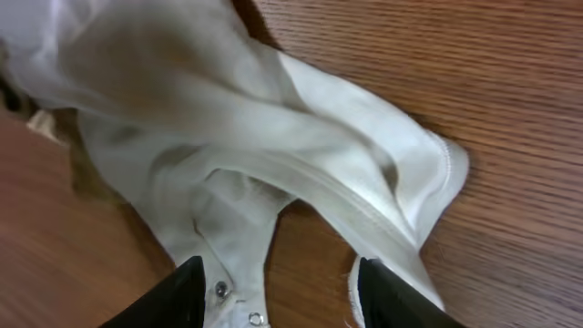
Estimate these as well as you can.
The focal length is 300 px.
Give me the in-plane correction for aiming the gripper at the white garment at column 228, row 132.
3.1cm left / 2.2cm up
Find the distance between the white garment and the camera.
15.2cm
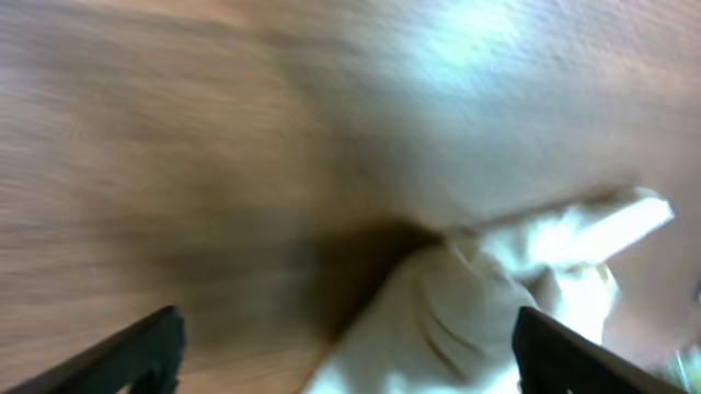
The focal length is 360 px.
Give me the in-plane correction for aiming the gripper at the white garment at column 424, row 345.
2.8cm right / 3.6cm down
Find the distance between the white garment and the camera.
13.2cm
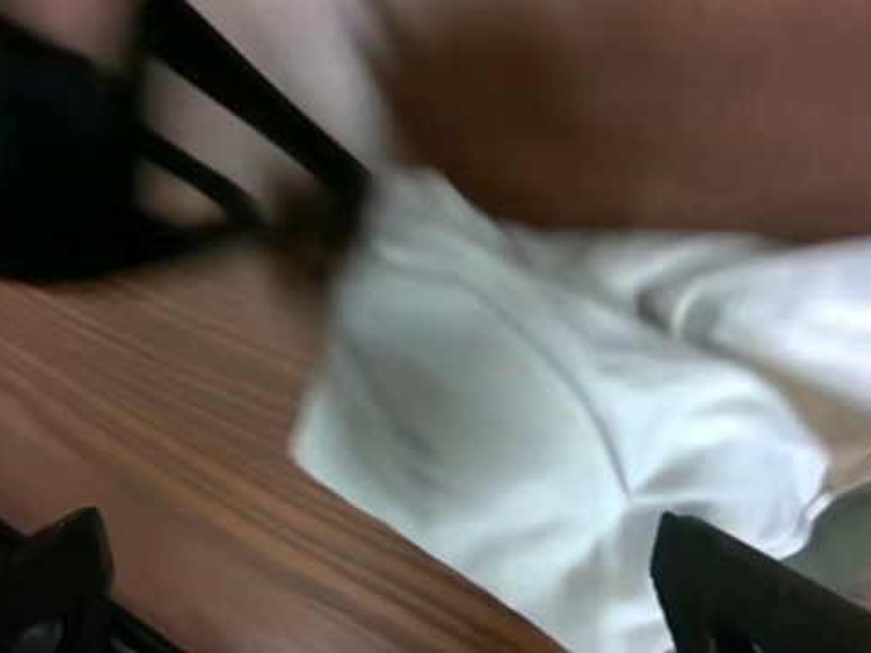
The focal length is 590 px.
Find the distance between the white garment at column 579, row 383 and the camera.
19.6cm
